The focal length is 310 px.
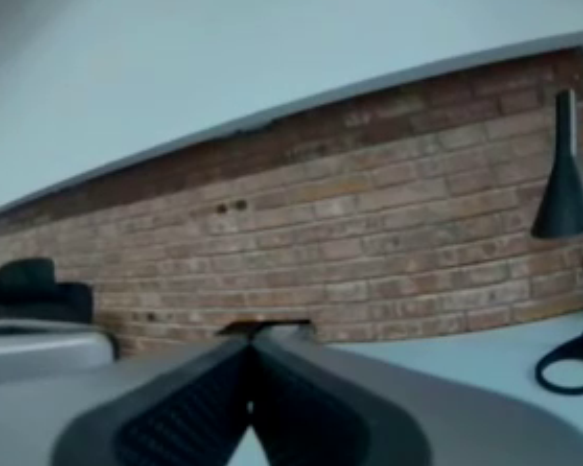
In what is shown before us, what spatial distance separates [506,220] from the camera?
0.708 meters

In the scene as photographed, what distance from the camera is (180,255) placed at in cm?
102.3

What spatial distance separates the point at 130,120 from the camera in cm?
88.7

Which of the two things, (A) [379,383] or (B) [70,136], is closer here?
(A) [379,383]

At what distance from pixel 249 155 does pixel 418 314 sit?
64.5cm

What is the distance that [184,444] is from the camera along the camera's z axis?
0.259ft

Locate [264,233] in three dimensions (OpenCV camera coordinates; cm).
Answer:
(-7.9, 0.1, 91.6)

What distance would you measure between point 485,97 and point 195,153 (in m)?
0.865

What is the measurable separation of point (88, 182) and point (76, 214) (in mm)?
168

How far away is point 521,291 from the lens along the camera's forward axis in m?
0.710

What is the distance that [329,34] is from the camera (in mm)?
668

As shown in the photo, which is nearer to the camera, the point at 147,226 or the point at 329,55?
the point at 329,55

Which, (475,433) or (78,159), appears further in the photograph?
(78,159)

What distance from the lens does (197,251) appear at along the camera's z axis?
1000 mm

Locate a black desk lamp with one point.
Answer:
(569, 199)

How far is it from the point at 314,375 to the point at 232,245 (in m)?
0.878

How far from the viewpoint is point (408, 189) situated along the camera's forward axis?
2.553 feet

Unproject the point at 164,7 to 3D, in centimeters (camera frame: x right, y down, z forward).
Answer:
(-41.2, -73.6, 81.0)
